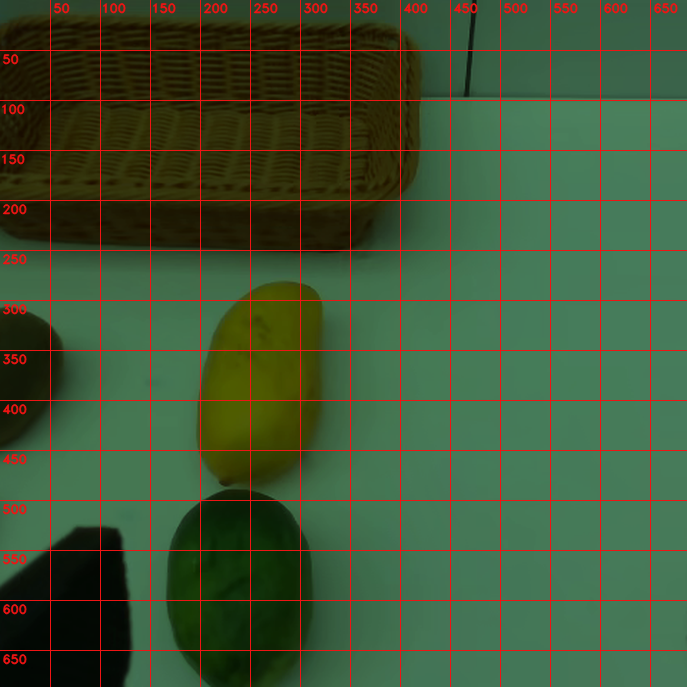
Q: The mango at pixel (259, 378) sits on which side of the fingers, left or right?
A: left
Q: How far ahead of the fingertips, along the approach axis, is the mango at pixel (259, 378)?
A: 0.271 metres
